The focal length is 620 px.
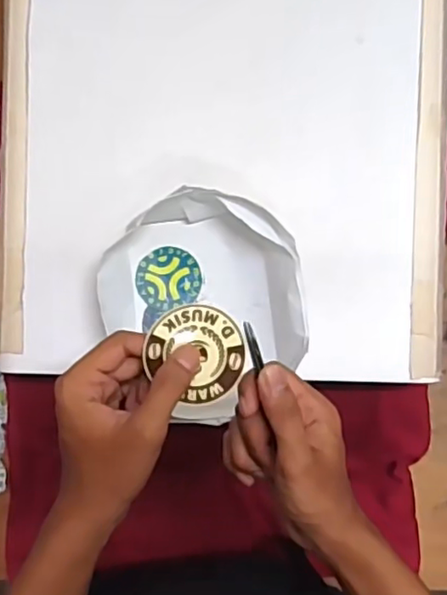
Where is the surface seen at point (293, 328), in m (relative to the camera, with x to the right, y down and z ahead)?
(0.057, 0.027, 0.507)

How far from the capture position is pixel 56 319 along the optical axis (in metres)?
0.545

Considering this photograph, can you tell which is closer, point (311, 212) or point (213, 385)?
point (213, 385)

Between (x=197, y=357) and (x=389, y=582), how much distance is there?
196mm

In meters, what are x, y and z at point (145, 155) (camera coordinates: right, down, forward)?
(-0.070, -0.124, 0.570)

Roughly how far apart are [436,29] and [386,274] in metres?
0.222

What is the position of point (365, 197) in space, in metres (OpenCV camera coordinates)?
(0.126, -0.086, 0.568)

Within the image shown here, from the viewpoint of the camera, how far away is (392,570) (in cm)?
39.4

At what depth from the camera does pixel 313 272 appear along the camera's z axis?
22.49 inches

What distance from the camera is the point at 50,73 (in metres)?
0.574

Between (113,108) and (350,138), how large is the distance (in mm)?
212

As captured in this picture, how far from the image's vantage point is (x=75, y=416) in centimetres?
37.3

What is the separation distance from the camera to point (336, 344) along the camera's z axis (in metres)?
0.565

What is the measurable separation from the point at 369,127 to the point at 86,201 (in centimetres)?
25.9

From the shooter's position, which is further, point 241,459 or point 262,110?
point 262,110

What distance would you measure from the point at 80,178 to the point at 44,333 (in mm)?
141

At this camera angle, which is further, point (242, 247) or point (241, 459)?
point (242, 247)

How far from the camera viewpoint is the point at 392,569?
15.52 inches

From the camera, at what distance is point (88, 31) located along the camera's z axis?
1.897 feet

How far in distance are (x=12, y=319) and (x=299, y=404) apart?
11.23 inches

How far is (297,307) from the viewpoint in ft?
1.664
